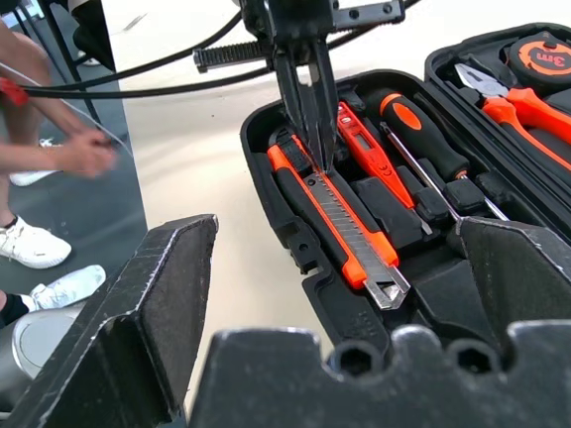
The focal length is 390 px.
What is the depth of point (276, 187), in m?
0.241
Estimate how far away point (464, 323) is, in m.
0.183
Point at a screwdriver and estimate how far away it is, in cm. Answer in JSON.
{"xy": [401, 114], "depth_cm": 26.9}
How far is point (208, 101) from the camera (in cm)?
33.3
